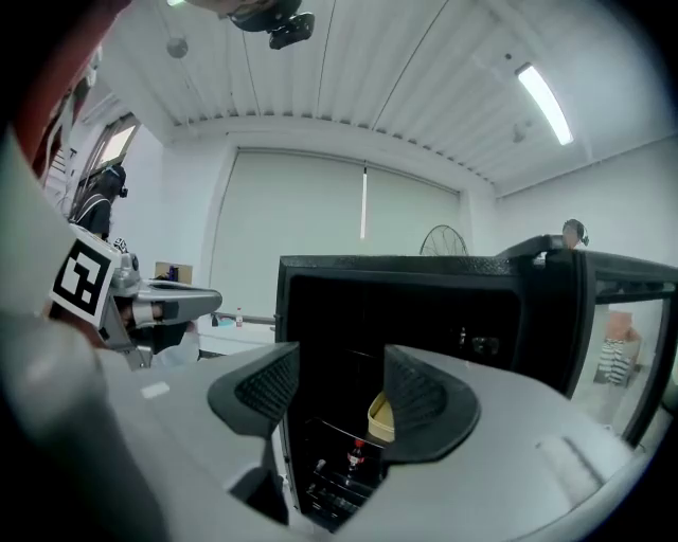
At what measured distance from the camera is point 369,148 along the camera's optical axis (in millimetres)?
1676

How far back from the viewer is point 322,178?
1.781 meters

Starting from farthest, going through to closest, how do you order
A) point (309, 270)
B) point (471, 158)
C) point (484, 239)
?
point (484, 239), point (471, 158), point (309, 270)

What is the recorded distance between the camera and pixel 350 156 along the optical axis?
182.7cm

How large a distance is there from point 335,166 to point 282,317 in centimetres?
205.9

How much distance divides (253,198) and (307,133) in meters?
0.980

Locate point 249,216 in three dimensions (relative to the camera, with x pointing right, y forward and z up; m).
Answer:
(-1.023, 1.615, 0.574)

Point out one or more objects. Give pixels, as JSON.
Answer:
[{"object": "fridge", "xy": [425, 291]}, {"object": "container", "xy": [378, 415]}, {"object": "small bottle", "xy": [355, 458]}]

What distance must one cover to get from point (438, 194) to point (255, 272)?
2.719 m

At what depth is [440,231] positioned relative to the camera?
6.798ft

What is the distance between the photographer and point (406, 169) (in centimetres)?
193.4

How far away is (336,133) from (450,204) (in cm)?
196.2

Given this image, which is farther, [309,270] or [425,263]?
[309,270]

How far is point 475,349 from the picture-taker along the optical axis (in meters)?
0.163

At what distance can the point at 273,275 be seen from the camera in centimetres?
165.6

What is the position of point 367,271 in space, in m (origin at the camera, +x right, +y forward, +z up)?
(0.033, 0.198, -0.005)

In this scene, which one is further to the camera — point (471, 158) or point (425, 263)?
point (471, 158)

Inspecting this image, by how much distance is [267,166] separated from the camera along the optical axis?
165.9 centimetres
